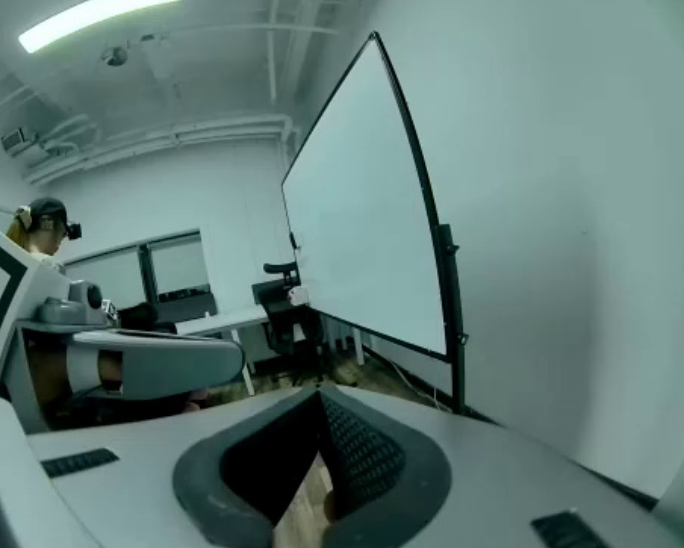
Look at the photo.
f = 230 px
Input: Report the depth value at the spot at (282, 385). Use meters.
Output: 2.104 meters.
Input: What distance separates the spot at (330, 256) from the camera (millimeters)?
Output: 1032 millimeters.
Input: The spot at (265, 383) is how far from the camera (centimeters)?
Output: 214.9 centimeters.
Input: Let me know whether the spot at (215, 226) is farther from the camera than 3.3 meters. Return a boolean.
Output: False
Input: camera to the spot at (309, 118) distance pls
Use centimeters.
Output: 239.1 centimeters.
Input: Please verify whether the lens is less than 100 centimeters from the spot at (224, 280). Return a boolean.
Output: False
